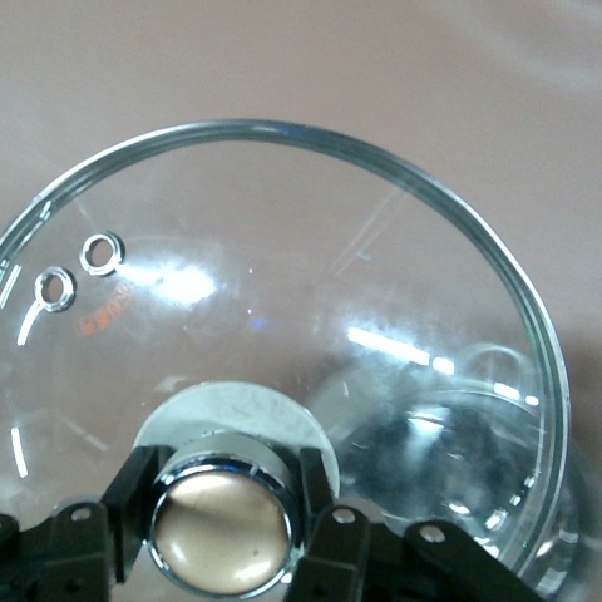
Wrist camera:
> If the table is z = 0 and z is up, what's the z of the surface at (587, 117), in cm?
0.0 centimetres
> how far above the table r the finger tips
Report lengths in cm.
34.1 centimetres
